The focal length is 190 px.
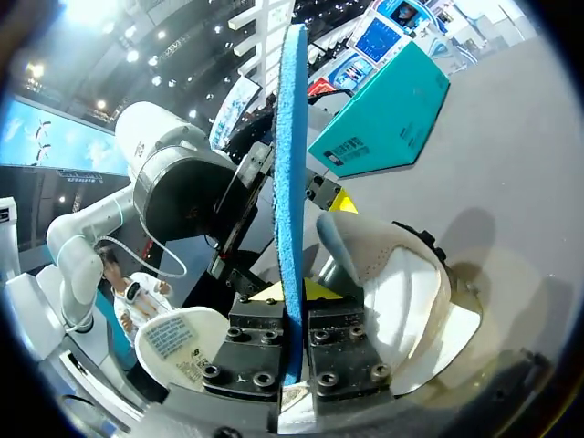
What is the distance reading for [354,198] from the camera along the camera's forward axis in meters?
0.405

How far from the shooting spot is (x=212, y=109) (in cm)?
559.1

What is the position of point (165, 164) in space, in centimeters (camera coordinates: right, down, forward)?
(-8.1, -2.8, 9.8)

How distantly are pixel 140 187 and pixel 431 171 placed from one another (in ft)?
1.049

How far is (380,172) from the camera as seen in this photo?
0.371 meters

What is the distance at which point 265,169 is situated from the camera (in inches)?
5.58

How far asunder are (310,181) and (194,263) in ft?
9.150

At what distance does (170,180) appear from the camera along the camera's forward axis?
0.328 ft

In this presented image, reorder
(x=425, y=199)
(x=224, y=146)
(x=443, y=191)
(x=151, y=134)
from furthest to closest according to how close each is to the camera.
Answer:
(x=224, y=146)
(x=425, y=199)
(x=443, y=191)
(x=151, y=134)

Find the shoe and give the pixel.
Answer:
(401, 292)

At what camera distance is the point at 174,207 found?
114 mm

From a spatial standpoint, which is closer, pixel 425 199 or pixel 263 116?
pixel 425 199

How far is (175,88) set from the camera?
3.991m

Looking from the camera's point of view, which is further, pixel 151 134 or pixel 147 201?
pixel 151 134

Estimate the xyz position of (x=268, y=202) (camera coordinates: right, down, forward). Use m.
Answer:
(-0.356, -0.105, 2.508)

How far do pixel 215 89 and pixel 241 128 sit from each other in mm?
4405

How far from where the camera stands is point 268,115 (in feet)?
8.158
